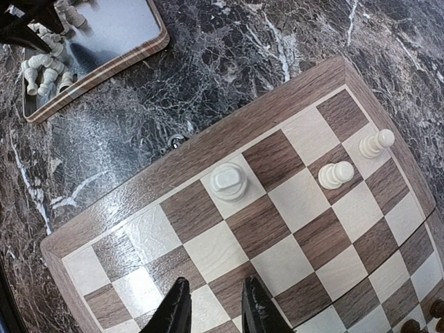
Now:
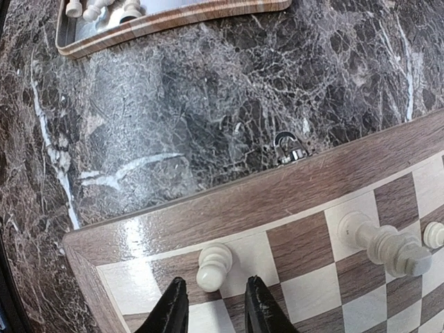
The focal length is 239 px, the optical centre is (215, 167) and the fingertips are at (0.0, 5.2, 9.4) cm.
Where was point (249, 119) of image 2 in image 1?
[148, 134]
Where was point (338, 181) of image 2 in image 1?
[205, 154]
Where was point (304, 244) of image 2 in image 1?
[191, 208]
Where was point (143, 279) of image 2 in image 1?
[90, 260]
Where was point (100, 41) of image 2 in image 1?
[51, 107]
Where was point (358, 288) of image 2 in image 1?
[260, 241]
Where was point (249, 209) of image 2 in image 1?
[143, 191]
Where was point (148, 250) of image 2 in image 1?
[90, 235]
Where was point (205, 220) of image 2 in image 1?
[118, 205]
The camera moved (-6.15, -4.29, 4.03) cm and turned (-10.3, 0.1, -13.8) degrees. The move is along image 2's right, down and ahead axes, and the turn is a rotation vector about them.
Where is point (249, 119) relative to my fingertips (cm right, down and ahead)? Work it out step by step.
Match in image 1: (148, 134)
Lens distortion: small
With the camera's turn undone = (148, 134) rotated by (10.3, -0.1, 13.8) degrees = (160, 73)
Shift in x = 160 - 249 = -89 px
Pixels from centre = 160 - 215 = -55 px
Depth = (focal length * move right - pixels from centre * move ahead) / shift = (239 * (-6.15) - (-55) * 4.03) / (-89) = (-1469.85 - (-221.65)) / (-89) = -1248.2 / (-89) = 14.0 cm
Right of the camera = (x - centre x) * depth / focal length = (249 - 215) * 14.0 / 239 = 2.0 cm
Down from the camera = (y - centre y) * depth / focal length = (119 - 167) * 14.0 / 239 = -2.8 cm
From the fingertips = (right, down, depth) - fingertips = (2.0, -2.8, 14.0) - (0.0, 5.2, 9.4) = (2.0, -8.0, 4.6) cm
Would the fingertips close on that exact spot? no
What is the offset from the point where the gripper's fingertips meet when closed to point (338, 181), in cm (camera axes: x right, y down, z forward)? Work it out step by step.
Match in image 1: (205, 154)
Lens distortion: too large to triangulate
Depth by eye ≈ 10.7 cm
Right of the camera ≈ 6.0 cm
Down from the camera ≈ 0.7 cm
From the fingertips = (right, down, depth) - fingertips = (6.0, 0.7, 10.7) - (0.0, 5.2, 9.4) = (6.0, -4.5, 1.3) cm
Would the fingertips close on that exact spot? no
